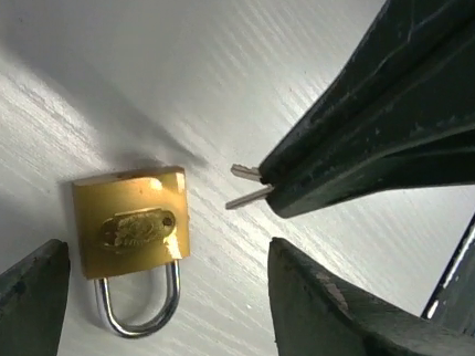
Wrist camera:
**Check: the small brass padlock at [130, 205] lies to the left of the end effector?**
yes

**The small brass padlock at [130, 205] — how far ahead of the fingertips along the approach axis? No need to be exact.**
about 1cm

